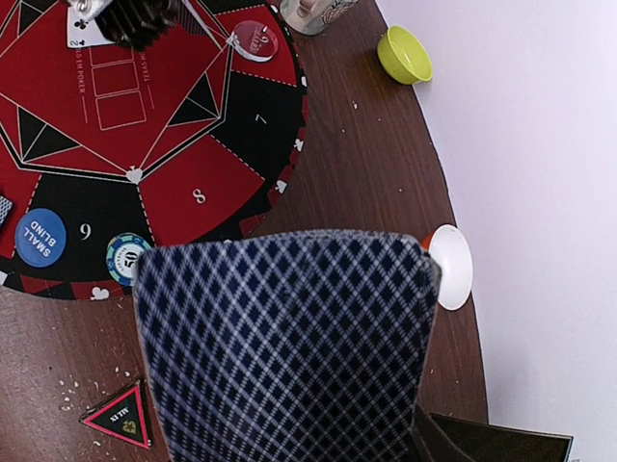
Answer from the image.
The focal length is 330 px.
1. which of the point at (129, 109) and the point at (331, 279) does the camera see from farther away
Between the point at (129, 109) and the point at (331, 279), the more distant from the lens is the point at (129, 109).
2. Tell me how far into the scene the point at (519, 47) sits, measured from the camera.
The camera sees the point at (519, 47) at a depth of 39.0 centimetres.
3. In this picture, how far from the camera is the point at (408, 254)?
The camera is separated from the point at (408, 254) by 6.3 centimetres.
